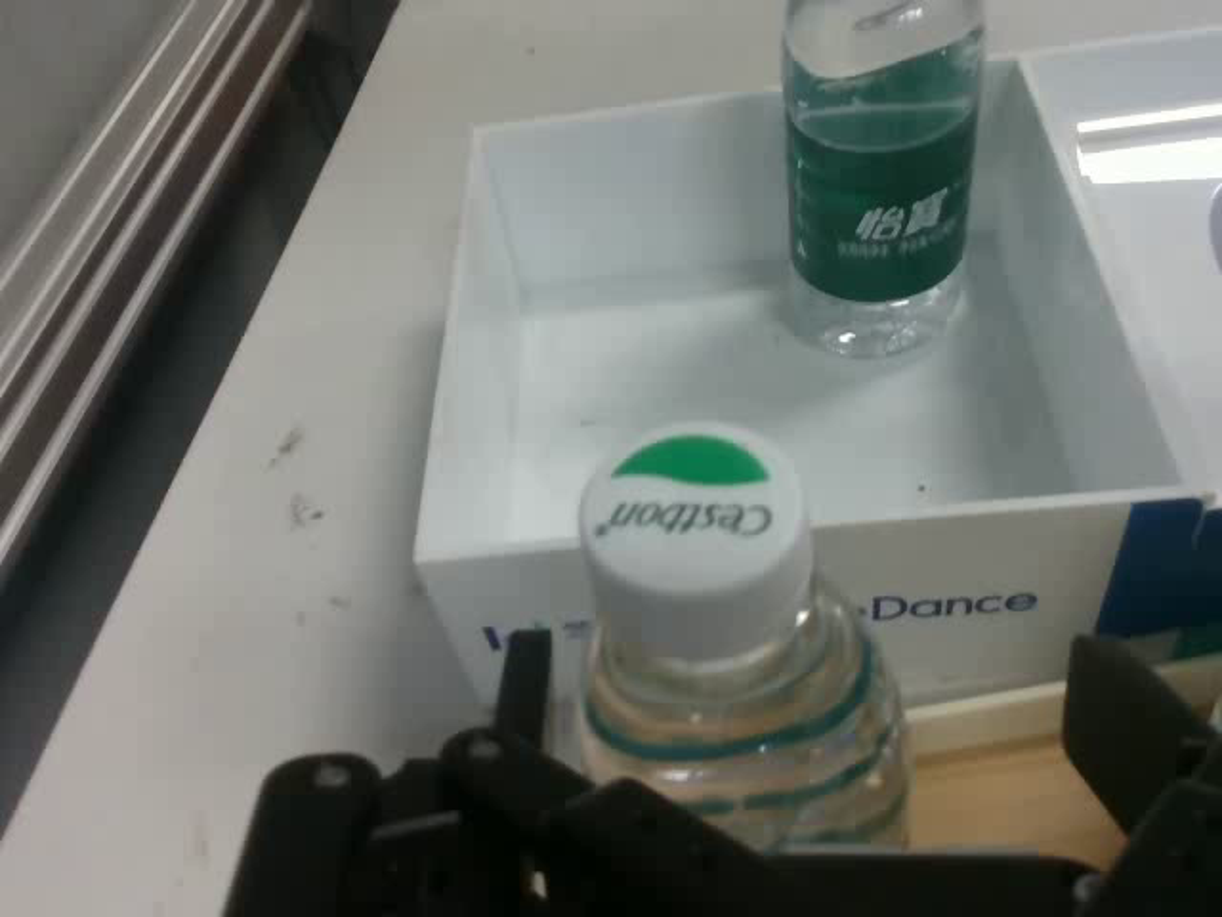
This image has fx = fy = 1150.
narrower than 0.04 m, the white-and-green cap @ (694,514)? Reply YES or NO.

YES

